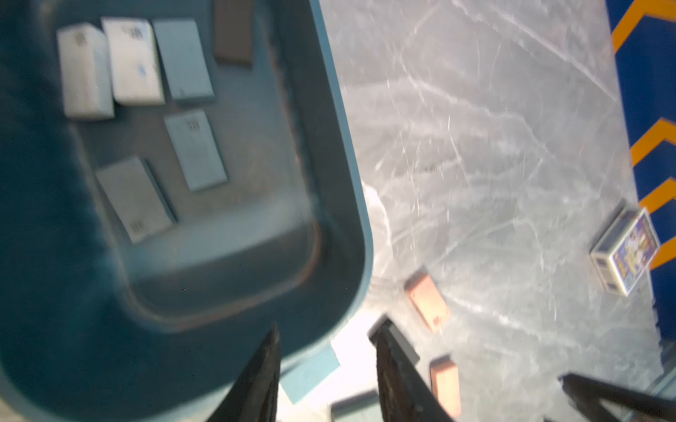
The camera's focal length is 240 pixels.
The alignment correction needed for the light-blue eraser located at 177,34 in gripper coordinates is 3.8 in to the left and 4.4 in up.
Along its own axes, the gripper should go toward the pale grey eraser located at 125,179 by 4.9 in to the left and 1.5 in up.
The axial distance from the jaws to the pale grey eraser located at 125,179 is 2.9 in.
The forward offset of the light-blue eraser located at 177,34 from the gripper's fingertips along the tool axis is 4.7 in.
